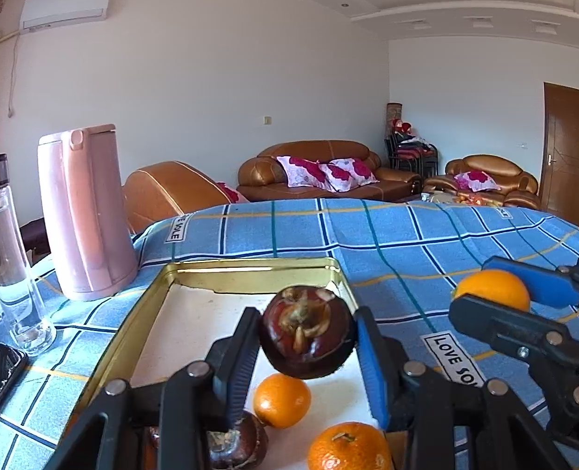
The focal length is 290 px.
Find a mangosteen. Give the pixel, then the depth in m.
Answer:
[308,332], 0.100 m

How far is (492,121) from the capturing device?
3063mm

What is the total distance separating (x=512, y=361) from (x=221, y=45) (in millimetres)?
2994

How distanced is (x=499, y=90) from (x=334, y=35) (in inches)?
97.38

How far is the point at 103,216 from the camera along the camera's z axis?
312 mm

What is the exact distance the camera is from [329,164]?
9.235 feet

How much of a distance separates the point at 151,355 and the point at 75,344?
10.8cm

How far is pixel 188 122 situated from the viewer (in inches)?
91.17

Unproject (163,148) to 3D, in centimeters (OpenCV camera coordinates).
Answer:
(-110.1, -75.9, 223.3)

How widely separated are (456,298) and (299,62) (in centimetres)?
348.2

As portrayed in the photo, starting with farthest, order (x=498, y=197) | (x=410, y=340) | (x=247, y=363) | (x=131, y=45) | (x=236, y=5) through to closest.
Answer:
(x=498, y=197) → (x=236, y=5) → (x=131, y=45) → (x=410, y=340) → (x=247, y=363)

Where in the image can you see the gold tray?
(129, 316)

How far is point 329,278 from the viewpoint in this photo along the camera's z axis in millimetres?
316

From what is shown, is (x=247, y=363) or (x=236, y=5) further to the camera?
(x=236, y=5)

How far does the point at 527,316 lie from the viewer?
0.074 m

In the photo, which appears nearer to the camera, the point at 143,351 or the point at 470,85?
the point at 143,351

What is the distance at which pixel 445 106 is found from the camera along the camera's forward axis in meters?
3.539

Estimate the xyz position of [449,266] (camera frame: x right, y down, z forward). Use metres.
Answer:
(0.235, 0.045, 0.371)

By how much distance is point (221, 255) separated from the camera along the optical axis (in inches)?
16.01
